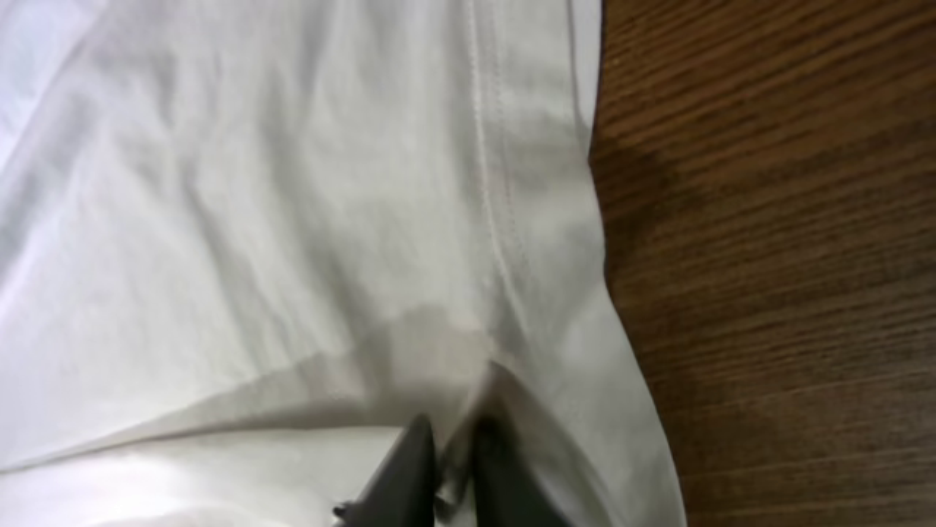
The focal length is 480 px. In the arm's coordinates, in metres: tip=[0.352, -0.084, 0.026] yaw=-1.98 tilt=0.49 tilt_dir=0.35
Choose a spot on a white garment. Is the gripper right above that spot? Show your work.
White garment: at (300, 220)
Going straight down, the gripper lands at: (509, 381)
Error right in the picture: about -0.069 m
Error up in the picture: about 0.043 m
Picture right, in the arm's axes = (cos(yaw), sin(yaw)) = (cos(-1.98), sin(-1.98)) = (-0.398, -0.917)
Picture up, in the arm's axes = (-sin(yaw), cos(yaw)) = (0.917, -0.398)
Move = error right * picture right + error up * picture up = -0.069 * (-0.398, -0.917) + 0.043 * (0.917, -0.398) = (0.067, 0.046) m
New position = tip + move = (0.352, -0.084) + (0.067, 0.046) = (0.419, -0.038) m
Length of the move = sqrt(0.067^2 + 0.046^2) = 0.081 m
Lined up (within 0.02 m)? 0.081 >= 0.02, so no
